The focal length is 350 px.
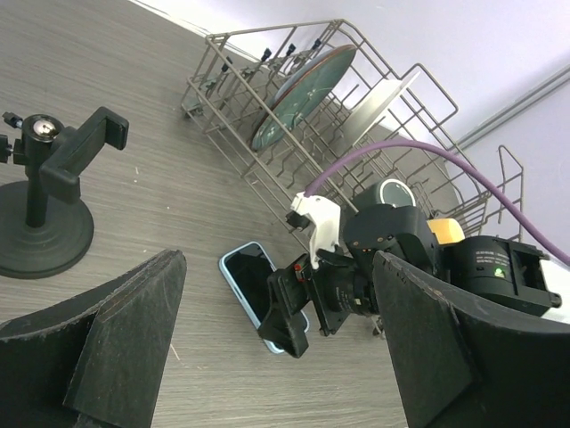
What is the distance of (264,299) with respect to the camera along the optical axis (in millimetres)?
480

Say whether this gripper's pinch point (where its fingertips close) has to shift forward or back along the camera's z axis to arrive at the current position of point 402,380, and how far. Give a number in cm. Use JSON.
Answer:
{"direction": "back", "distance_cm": 3.4}

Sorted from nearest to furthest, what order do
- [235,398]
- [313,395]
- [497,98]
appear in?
[235,398] → [313,395] → [497,98]

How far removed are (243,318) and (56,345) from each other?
0.41 meters

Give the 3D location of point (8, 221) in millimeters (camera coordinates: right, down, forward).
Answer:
(-280, 6, 349)

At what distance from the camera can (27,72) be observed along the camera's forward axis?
1.494 ft

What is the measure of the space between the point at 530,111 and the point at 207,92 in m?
0.87

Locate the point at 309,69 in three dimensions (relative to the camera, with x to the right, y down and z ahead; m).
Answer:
(0.029, -0.180, 0.429)

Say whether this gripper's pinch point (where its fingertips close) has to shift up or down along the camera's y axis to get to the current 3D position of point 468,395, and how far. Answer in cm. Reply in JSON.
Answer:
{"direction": "down", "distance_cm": 2.1}

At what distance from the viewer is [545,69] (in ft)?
2.85

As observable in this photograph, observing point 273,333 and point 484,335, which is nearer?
point 484,335

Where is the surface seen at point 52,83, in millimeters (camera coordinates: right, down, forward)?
(-315, -179, 468)

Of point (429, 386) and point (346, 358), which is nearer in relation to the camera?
point (429, 386)

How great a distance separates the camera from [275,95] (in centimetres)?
44.0

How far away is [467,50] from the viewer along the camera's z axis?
2.669 feet

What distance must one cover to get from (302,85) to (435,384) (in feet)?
1.54

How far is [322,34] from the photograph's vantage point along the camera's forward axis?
0.74 meters

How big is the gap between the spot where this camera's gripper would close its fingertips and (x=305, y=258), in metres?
0.23

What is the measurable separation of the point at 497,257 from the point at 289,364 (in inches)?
11.61

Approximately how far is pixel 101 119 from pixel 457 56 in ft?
2.78

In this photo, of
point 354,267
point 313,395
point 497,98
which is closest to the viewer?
point 354,267

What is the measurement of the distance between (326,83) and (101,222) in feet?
1.30

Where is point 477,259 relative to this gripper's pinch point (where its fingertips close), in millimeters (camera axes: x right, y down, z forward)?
(170, 19, 153)

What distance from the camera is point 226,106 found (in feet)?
2.08

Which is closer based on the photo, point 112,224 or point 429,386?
point 429,386

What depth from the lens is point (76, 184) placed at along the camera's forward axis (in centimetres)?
23.7

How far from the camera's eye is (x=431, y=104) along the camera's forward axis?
3.125 feet
